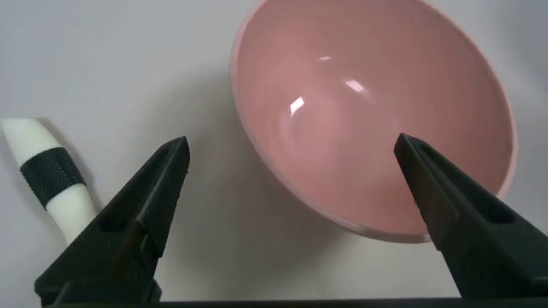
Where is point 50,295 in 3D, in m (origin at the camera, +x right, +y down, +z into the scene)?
(-0.050, 0.031, 0.062)

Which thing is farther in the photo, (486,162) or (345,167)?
(345,167)

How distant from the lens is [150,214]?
85mm

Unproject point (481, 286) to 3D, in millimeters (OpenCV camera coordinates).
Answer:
(57, 35, 75)

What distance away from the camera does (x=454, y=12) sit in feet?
1.01

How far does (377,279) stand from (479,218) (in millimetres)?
113

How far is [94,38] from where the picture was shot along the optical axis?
200 mm

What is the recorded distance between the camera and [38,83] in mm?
178

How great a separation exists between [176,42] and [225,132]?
0.08 m

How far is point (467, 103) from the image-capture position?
161 millimetres

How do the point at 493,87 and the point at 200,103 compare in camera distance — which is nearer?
the point at 493,87

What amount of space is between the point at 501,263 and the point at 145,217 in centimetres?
9.5

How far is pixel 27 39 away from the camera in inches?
7.44

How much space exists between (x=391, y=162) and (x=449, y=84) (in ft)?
0.19

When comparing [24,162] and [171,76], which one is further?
[171,76]

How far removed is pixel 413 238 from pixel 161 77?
0.18 m

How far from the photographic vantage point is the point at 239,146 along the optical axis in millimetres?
188

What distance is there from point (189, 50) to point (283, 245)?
156mm

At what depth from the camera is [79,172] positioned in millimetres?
156

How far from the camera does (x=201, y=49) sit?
213mm

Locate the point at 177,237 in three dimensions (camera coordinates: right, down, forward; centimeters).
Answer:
(-5.3, 4.5, 15.9)
